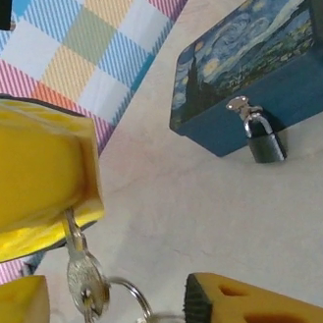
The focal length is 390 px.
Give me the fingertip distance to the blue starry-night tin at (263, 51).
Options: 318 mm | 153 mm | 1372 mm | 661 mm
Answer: 318 mm
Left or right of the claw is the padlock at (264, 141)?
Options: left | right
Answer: right
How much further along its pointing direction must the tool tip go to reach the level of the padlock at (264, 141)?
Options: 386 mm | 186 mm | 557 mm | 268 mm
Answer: 268 mm
